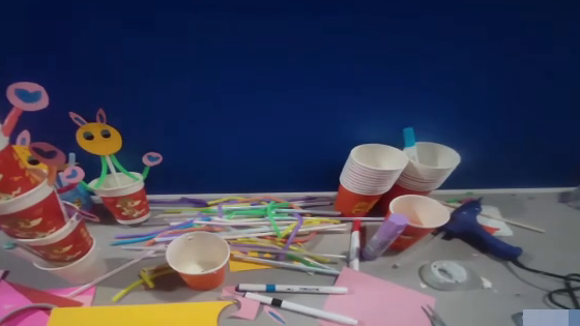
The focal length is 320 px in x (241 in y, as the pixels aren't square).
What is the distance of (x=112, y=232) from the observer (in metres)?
0.439

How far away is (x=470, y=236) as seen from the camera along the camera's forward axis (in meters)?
0.500

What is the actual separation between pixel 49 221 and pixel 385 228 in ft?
1.209

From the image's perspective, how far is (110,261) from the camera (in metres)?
0.387

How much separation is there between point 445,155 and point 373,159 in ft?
0.312

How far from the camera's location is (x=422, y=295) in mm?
401

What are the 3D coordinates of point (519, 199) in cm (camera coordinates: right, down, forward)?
(38.3, 8.9, 60.5)

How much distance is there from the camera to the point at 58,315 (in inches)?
11.76

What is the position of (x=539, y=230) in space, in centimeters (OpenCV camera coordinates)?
(38.5, 14.5, 54.5)

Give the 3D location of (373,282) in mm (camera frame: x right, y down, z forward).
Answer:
(110, 207, 407)

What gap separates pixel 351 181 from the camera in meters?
0.463

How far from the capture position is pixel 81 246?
321mm

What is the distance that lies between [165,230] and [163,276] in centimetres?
9.4

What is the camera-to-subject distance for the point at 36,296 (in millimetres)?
329

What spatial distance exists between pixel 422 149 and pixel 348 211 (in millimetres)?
154

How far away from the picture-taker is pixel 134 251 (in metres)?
0.407
